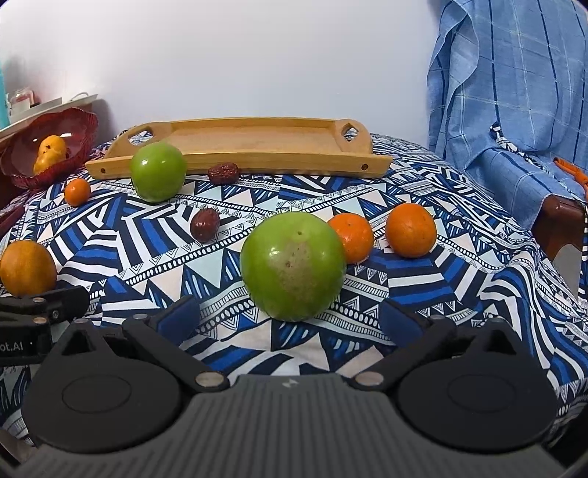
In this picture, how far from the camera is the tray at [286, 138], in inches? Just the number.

15.9

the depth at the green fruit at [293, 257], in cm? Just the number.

12.1

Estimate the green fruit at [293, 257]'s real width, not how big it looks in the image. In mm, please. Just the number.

51

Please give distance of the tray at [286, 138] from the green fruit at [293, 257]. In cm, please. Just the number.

32.4

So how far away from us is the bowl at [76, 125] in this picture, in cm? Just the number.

38.8

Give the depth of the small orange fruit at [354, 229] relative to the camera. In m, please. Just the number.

0.168

